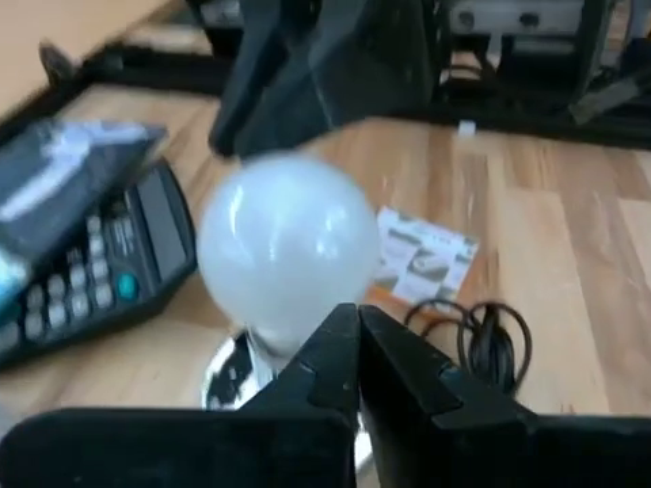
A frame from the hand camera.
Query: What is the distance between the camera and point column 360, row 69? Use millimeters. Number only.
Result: 156
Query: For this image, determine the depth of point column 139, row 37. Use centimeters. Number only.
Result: 58.8
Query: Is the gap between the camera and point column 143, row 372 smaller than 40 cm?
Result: Yes
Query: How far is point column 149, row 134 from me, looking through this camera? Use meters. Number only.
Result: 0.357
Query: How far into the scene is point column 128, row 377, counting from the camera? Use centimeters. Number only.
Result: 24.1
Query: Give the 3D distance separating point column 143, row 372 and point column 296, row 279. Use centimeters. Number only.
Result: 17.0
